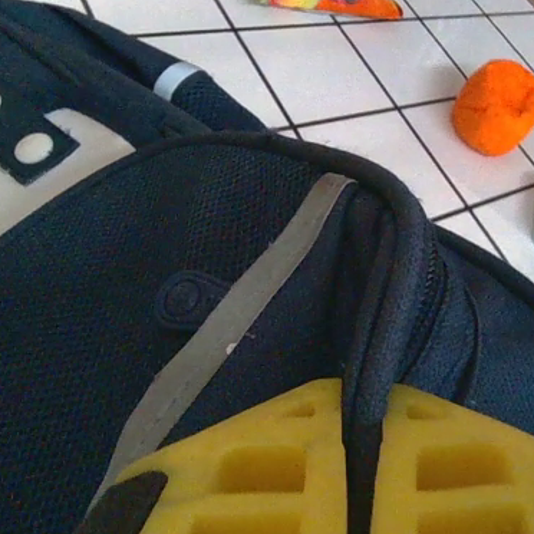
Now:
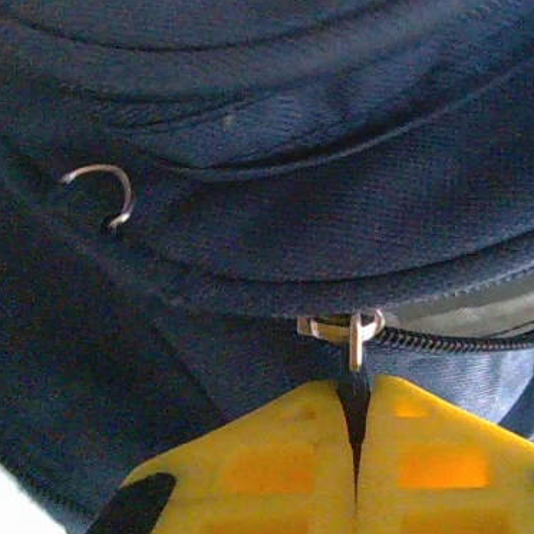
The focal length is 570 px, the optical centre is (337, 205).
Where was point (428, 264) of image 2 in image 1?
moved
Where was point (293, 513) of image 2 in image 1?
on the gripper
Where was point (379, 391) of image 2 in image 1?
on the gripper
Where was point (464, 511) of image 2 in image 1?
on the gripper
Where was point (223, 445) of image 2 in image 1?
on the gripper
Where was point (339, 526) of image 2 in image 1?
on the gripper
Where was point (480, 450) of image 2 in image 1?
on the gripper
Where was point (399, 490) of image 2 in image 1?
on the gripper
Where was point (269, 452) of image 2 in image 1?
moved
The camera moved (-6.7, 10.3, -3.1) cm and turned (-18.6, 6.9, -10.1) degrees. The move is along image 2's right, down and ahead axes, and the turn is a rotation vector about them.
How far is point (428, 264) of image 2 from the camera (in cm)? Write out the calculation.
Same point in image 1: it moved, so can't triangulate
Depth by eye ≈ 8.9 cm
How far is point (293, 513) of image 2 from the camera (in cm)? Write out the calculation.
Same point in image 1: it moves with the camera, so can't triangulate
Depth by eye ≈ 5.8 cm
